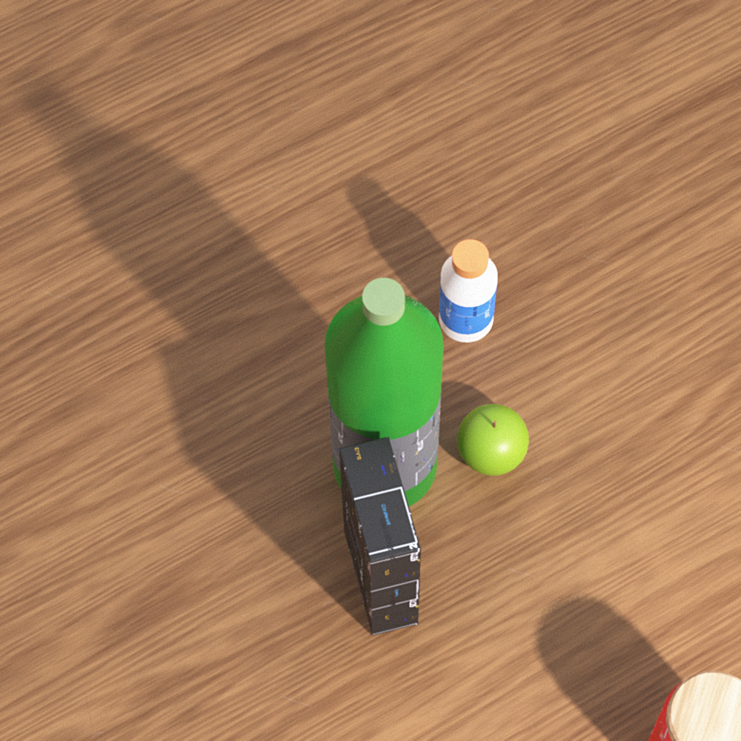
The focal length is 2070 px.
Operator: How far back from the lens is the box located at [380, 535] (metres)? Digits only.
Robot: 1.53
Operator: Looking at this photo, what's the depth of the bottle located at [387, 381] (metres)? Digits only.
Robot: 1.51
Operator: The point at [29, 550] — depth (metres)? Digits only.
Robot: 1.72
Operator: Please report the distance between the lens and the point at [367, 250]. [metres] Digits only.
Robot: 1.83
